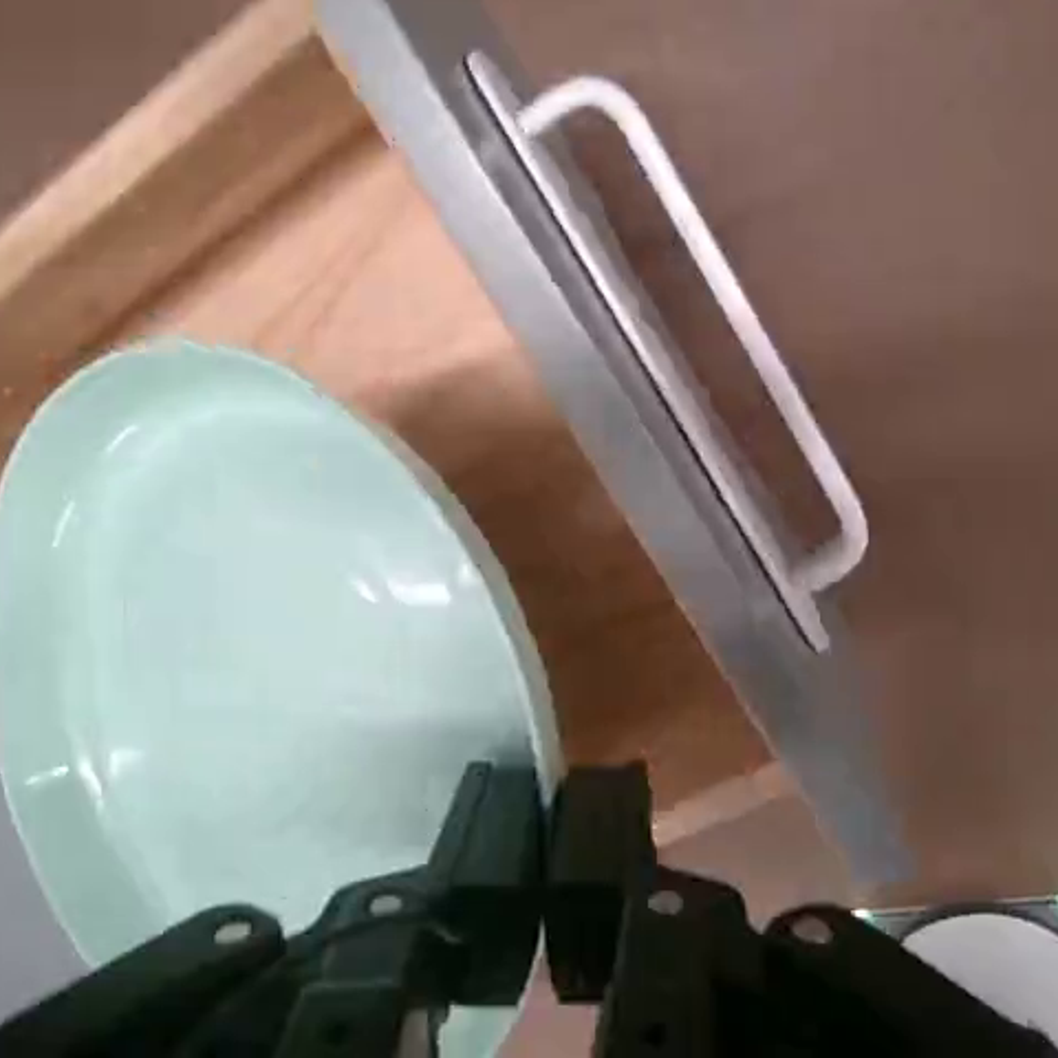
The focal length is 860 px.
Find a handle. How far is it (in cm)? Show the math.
Pixel: (527, 122)
Endpoints: (554, 88), (842, 576)
Span in pixels = sqrt((842 - 554)^2 + (576 - 88)^2) = 567 px
Physical span: about 16.3 cm
Distance from the camera = focal length * physical span / span in pixels = 860 * 16.3 / 567 = 24.7 cm
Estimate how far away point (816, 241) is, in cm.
46.8
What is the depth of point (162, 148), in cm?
25.1
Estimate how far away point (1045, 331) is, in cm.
46.6
